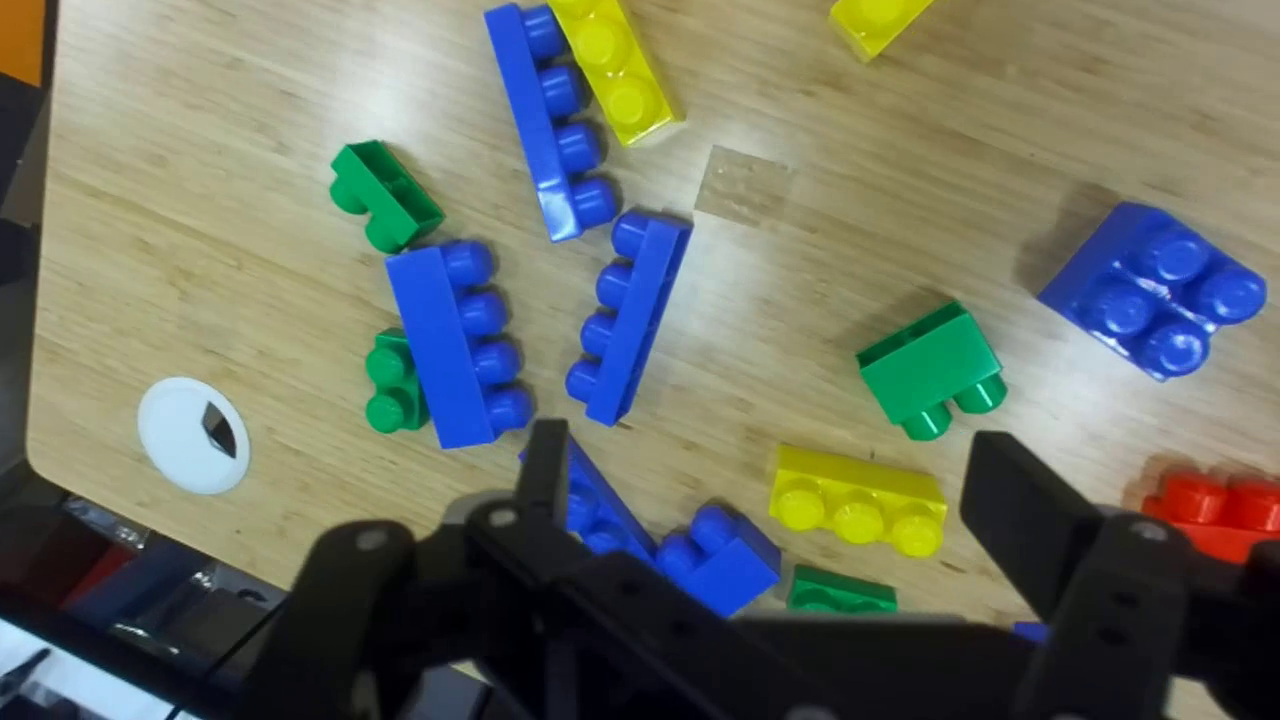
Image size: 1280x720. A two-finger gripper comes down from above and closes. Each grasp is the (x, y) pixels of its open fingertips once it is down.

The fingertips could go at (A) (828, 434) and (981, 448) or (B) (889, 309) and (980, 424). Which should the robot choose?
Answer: B

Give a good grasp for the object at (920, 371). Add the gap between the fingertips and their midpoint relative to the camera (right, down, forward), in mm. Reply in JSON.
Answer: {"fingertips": [[862, 403], [1004, 332]], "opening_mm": 86, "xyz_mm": [168, 3, 422]}

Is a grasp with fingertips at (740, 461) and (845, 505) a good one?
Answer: No

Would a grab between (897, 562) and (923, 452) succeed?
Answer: Yes

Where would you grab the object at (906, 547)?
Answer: [[853, 549], [863, 438]]

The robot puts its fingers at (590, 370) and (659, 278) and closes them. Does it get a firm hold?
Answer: No

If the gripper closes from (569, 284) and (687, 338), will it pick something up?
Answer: Yes

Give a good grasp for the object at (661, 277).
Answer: [[581, 294], [675, 329]]

